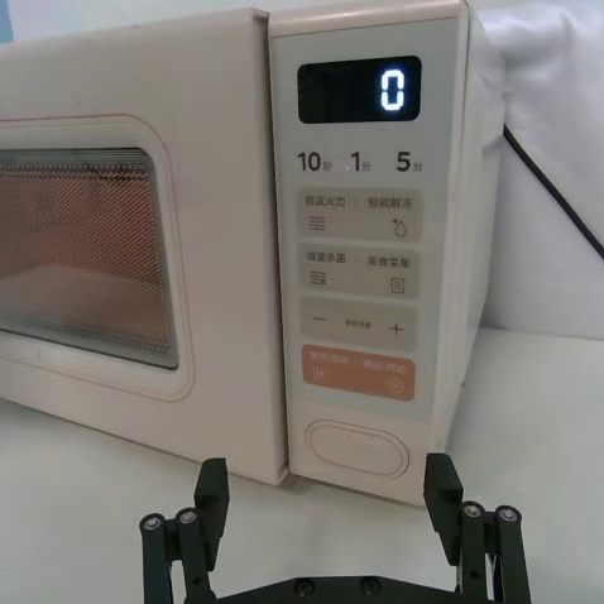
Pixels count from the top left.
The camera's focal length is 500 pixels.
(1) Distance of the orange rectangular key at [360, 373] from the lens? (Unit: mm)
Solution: about 248 mm
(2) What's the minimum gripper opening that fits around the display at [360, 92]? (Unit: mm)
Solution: about 24 mm
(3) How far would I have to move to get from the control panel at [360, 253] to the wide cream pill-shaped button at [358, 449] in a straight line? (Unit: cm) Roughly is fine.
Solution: about 11 cm
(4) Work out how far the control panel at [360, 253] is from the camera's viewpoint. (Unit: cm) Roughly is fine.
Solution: about 23 cm
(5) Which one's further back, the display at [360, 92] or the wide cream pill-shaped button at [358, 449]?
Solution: the wide cream pill-shaped button
